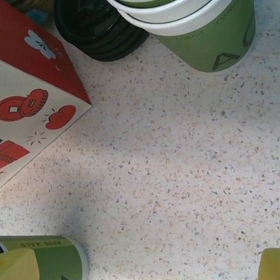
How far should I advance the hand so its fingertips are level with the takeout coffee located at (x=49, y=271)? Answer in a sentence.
Only counting the approach direction, the takeout coffee located at (x=49, y=271) is forward of the fingertip plane by 4 in.

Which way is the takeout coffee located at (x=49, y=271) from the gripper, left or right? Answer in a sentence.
With the gripper as reference, the takeout coffee located at (x=49, y=271) sits to the left.

